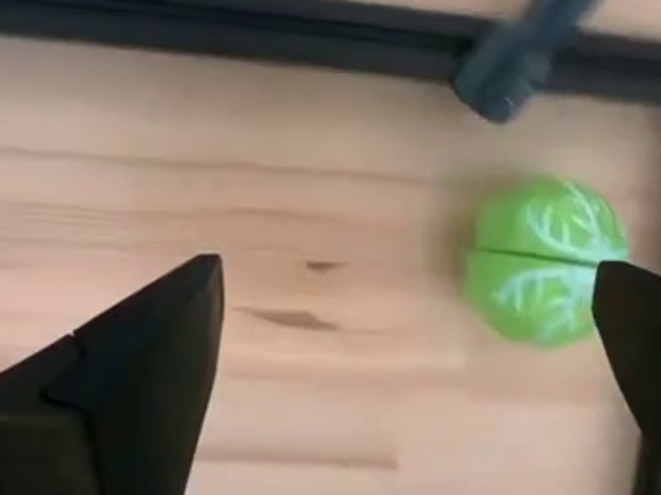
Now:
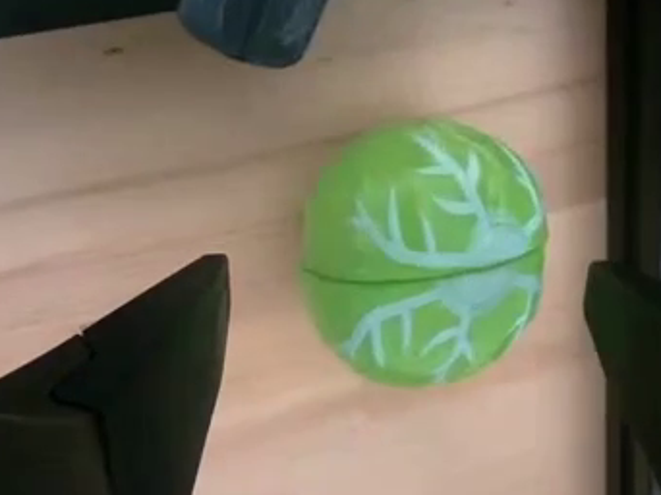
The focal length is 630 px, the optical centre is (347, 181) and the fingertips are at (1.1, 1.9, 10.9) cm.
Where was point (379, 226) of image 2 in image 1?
[537, 220]
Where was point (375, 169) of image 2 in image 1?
[540, 191]
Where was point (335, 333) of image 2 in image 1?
[491, 284]
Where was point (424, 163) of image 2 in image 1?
[569, 194]
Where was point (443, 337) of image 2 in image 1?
[561, 298]
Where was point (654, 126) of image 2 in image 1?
out of view
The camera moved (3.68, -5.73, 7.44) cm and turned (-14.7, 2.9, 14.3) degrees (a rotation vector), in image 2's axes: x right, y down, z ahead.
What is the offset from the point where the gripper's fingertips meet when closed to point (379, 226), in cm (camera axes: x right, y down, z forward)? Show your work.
In image 1: (537, 220)
Lens distortion: small
With the camera's turn undone = (537, 220) rotated by (14.7, -2.9, -14.3) degrees = (491, 14)
Parallax in y = 14 - 226 = -212 px
Pixels from centre = 14 - 181 = -167 px
Depth = (focal length * move down - pixels from centre * move ahead) / parallax = (630 * (-5.73) - (-167) * 7.44) / (-212) = (-3609.9 - (-1242.48)) / (-212) = -2367.42 / (-212) = 11.2 cm
Right of the camera = (x - centre x) * depth / focal length = (379 - 347) * 11.2 / 630 = 0.6 cm
Down from the camera = (y - centre y) * depth / focal length = (226 - 181) * 11.2 / 630 = 0.8 cm
Offset = (right, down, depth) - fingertips = (0.6, 0.8, 11.2) - (1.1, 1.9, 10.9) = (-0.5, -1.1, 0.3) cm
Would closing now pinch that exact spot? maybe
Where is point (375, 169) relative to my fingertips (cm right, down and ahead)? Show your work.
In image 1: (540, 191)
Lens distortion: small
With the camera's turn undone = (540, 191) rotated by (14.7, -2.9, -14.3) degrees = (488, -17)
Parallax in y = -17 - 169 = -186 px
Pixels from centre = -17 - 181 = -198 px
Depth = (focal length * move down - pixels from centre * move ahead) / parallax = (630 * (-5.73) - (-198) * 7.44) / (-186) = (-3609.9 - (-1473.12)) / (-186) = -2136.78 / (-186) = 11.5 cm
Right of the camera = (x - centre x) * depth / focal length = (375 - 347) * 11.5 / 630 = 0.5 cm
Down from the camera = (y - centre y) * depth / focal length = (169 - 181) * 11.5 / 630 = -0.2 cm
Offset = (right, down, depth) - fingertips = (0.5, -0.2, 11.5) - (1.1, 1.9, 10.9) = (-0.6, -2.1, 0.6) cm
Would closing now pinch that exact spot? maybe
